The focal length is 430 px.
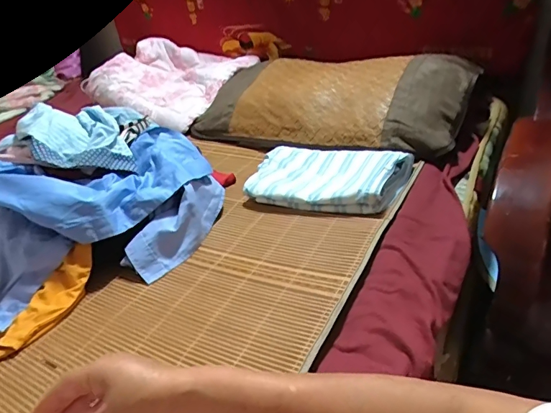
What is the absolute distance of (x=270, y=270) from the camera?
2.109 feet

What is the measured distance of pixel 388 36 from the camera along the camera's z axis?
3.728 ft

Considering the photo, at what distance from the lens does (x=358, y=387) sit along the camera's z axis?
34.5 centimetres

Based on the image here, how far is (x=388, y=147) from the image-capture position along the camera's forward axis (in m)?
0.825

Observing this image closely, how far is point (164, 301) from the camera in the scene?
2.056 feet

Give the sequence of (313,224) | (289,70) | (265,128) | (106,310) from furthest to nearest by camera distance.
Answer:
(289,70)
(265,128)
(313,224)
(106,310)

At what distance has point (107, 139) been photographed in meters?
0.758

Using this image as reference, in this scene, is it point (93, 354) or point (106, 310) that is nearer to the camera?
point (93, 354)

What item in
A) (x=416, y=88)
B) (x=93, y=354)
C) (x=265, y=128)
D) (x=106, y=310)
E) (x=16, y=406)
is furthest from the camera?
(x=265, y=128)

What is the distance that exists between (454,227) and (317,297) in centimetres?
25.4

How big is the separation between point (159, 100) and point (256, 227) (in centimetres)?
65.0

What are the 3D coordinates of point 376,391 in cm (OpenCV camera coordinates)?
(7.9, 14.5, 33.9)

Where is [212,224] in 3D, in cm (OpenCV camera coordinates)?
(-11.1, 3.1, 76.4)

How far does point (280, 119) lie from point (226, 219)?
307mm

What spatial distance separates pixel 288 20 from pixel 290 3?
0.051 metres

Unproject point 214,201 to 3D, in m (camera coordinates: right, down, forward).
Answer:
(-0.111, -0.010, 0.788)

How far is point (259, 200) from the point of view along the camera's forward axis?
797 mm

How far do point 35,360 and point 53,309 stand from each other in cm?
8.5

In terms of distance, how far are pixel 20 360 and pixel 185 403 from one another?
32.9 cm

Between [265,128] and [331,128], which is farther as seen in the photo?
[265,128]

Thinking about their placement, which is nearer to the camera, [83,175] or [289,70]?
[83,175]

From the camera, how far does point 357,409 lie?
33.1cm

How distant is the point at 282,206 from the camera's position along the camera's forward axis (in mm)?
766
